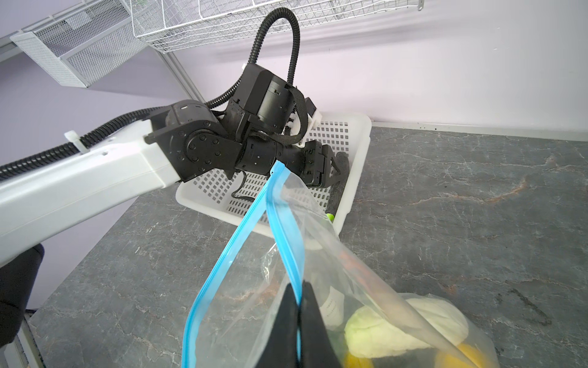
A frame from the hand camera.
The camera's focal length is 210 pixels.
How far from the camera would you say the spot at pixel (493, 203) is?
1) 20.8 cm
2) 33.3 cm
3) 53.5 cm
2
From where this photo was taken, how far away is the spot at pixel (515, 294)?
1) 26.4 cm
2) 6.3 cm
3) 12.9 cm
1
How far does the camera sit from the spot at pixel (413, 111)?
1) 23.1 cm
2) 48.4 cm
2
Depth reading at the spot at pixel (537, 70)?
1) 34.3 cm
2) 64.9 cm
1
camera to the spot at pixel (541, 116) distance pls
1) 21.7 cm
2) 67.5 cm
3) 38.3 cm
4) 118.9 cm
3
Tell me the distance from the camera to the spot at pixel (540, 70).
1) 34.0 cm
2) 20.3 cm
1
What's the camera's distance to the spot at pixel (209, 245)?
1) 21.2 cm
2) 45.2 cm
2
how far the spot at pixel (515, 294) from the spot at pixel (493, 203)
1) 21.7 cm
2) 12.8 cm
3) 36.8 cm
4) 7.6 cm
2
